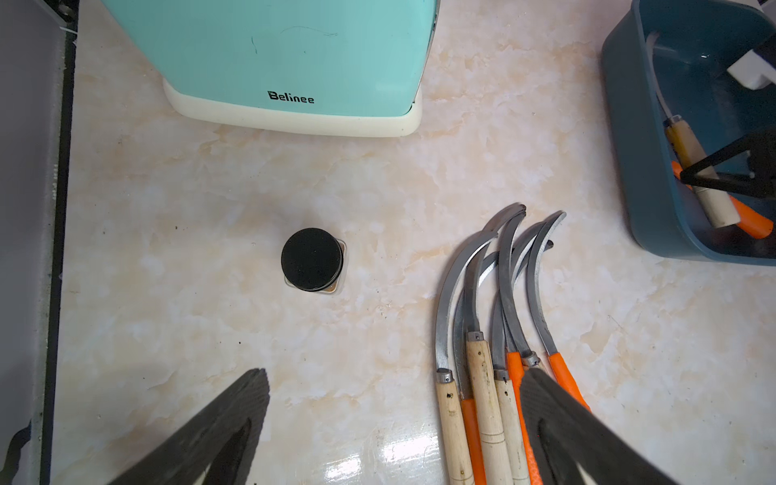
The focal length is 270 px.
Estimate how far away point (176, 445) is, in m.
0.065
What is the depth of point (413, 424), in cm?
27.3
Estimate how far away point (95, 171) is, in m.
0.278
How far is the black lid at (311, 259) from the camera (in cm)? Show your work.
Physical size ≈ 4.1 cm
Opposite edges: (293, 284), (330, 235)
Size in the image = √((330 − 293)² + (284 − 235)²) = 61 px
Distance = focal length × physical size / size in the image = 270 × 4.1 / 61 = 18.1 cm
